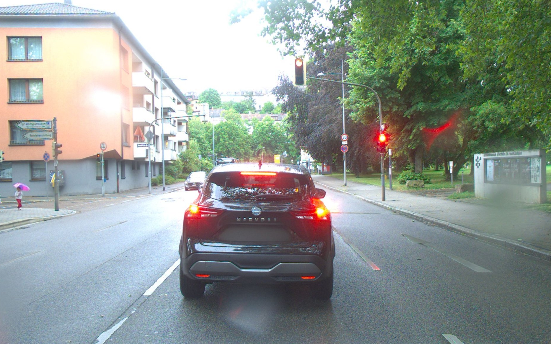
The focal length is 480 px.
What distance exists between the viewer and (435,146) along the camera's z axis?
36828mm

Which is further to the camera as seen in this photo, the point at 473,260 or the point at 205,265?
the point at 473,260

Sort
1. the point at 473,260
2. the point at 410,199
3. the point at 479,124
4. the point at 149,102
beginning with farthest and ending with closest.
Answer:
the point at 149,102
the point at 479,124
the point at 410,199
the point at 473,260

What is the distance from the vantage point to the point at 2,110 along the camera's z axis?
3291 centimetres

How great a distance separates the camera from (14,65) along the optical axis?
32973 mm

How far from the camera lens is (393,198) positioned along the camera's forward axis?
24.2m

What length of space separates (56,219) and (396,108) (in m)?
22.6

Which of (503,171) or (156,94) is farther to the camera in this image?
(156,94)

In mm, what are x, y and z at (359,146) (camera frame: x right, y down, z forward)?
(9220, -2728, 52478)

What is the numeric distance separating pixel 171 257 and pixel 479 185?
16.2m

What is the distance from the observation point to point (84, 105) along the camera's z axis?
33308 millimetres

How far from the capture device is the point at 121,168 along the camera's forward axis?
119 ft

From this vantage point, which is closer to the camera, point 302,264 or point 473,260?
point 302,264

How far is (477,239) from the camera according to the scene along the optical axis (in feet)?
36.4

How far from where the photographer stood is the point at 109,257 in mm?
8709

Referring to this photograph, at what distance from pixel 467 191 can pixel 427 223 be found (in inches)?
332

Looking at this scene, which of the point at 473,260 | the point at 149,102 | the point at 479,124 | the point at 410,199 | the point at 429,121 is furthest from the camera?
the point at 149,102

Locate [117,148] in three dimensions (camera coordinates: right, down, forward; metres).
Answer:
(-11.18, -1.57, 33.81)

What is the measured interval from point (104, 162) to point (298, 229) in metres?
29.5

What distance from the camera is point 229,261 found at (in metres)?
5.00

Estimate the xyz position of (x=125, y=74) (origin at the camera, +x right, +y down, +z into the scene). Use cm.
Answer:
(-1150, -717, 3671)

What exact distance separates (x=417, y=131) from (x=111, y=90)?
70.2 feet

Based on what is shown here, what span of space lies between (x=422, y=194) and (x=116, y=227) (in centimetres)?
1766
